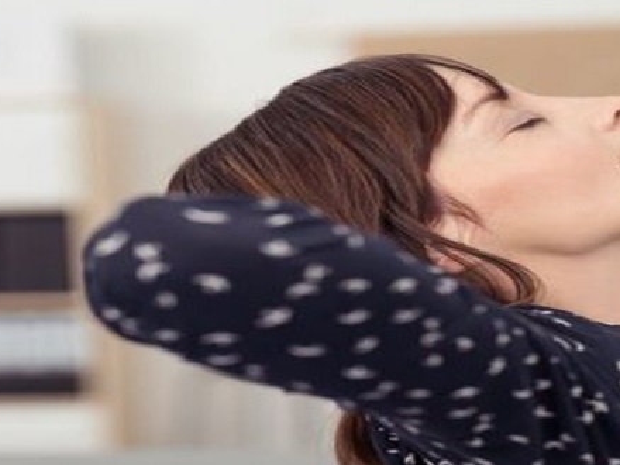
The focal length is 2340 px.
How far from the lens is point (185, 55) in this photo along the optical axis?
17.4 ft

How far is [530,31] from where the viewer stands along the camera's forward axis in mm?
5149

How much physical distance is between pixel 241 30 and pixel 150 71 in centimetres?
23

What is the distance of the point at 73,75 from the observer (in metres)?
5.08

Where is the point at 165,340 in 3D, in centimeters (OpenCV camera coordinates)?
(-5, 4, 81)

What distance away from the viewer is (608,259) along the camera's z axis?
1.15m

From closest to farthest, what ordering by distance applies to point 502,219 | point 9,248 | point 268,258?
point 268,258 → point 502,219 → point 9,248

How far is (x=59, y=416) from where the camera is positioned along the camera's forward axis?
514 centimetres

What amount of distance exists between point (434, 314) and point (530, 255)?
12.7 inches

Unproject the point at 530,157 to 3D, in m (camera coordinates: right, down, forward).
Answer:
(0.10, -0.04, 1.11)

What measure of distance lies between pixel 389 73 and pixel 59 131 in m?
3.88

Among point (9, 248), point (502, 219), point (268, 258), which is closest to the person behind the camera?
point (268, 258)

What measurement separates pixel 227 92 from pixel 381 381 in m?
4.48

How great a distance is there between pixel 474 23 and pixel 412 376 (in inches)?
173

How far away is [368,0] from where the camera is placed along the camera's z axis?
5232 millimetres

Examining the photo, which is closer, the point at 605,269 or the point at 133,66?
the point at 605,269

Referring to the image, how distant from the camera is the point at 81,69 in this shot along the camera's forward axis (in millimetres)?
5288

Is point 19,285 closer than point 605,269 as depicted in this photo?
No

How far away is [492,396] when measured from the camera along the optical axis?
0.87 m

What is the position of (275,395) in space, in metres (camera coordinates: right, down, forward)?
(-0.08, 0.36, 5.13)

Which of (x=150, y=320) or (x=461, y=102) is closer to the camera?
(x=150, y=320)

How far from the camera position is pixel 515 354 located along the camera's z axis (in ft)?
2.86

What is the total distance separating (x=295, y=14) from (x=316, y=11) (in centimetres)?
5
